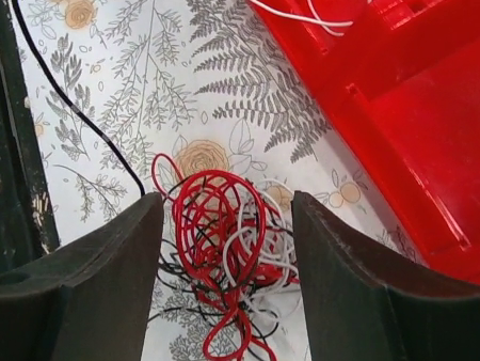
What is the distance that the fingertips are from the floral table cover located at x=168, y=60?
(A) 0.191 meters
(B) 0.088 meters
A
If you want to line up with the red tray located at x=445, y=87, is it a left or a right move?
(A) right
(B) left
A
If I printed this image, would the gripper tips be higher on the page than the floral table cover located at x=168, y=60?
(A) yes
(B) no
B
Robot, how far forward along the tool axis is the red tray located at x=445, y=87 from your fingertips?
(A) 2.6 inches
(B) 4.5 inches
B
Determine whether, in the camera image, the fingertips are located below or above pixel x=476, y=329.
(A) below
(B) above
B
